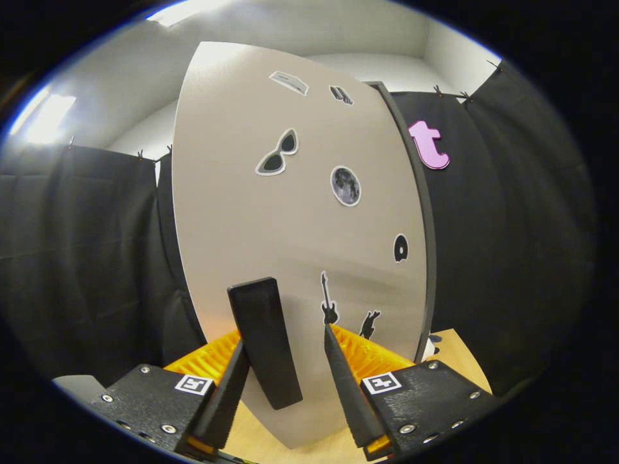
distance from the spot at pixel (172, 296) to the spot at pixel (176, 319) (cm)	15.0
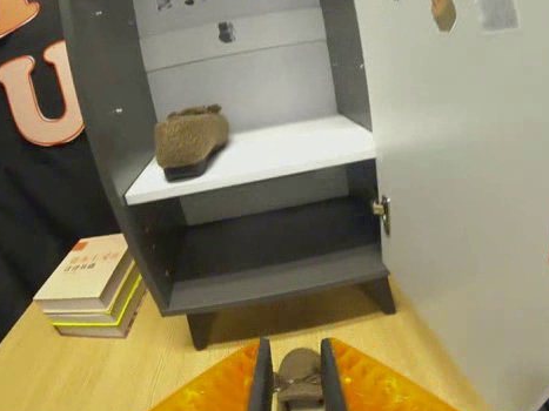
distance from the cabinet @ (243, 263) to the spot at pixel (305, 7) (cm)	54.9
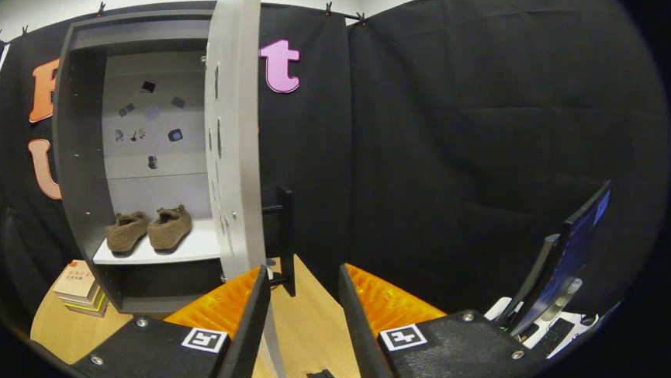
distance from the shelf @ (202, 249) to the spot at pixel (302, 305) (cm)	31.0
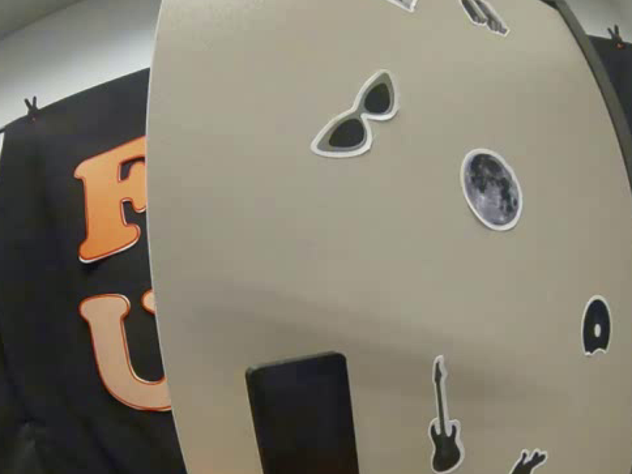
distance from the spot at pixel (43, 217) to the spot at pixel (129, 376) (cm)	47.9
